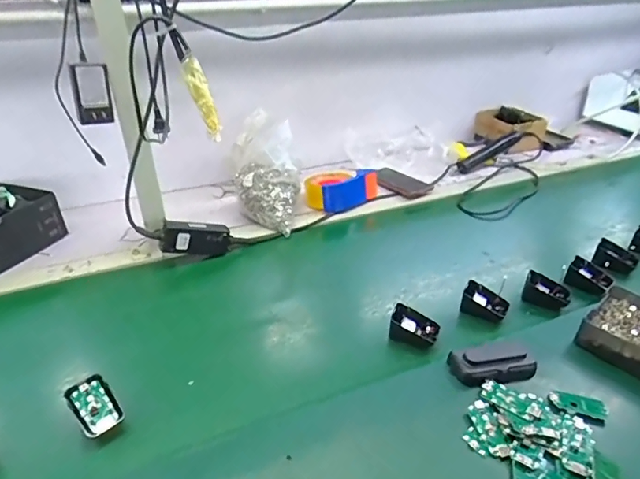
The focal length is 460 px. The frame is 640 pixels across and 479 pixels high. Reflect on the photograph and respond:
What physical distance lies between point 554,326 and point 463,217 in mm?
377

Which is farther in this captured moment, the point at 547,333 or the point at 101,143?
the point at 101,143

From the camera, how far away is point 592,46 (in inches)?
56.42

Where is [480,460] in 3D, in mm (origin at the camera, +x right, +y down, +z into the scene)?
(173, 239, 492)

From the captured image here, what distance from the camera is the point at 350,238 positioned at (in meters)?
0.940

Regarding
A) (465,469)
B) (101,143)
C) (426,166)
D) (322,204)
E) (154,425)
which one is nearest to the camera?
(465,469)

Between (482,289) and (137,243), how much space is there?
24.24 inches

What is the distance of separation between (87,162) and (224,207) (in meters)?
0.281

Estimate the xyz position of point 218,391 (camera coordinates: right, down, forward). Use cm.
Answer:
(-17.7, 26.7, 79.9)

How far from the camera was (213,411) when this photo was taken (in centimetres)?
79.3

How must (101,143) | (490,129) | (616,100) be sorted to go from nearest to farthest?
1. (101,143)
2. (490,129)
3. (616,100)

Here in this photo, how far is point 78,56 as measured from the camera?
652 millimetres

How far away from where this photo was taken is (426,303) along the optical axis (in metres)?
0.711

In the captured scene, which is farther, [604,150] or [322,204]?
[604,150]

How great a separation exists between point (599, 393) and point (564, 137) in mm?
971

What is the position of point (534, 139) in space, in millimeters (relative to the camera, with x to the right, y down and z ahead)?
(596, -279, 1266)

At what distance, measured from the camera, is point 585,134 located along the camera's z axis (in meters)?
1.361

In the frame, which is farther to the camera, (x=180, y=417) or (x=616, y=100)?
(x=616, y=100)

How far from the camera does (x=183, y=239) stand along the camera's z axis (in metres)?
0.777

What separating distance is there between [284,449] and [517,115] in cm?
119.0

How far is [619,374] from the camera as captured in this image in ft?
1.997

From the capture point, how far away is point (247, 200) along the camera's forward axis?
0.895 m

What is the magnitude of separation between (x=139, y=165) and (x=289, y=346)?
16.11 inches
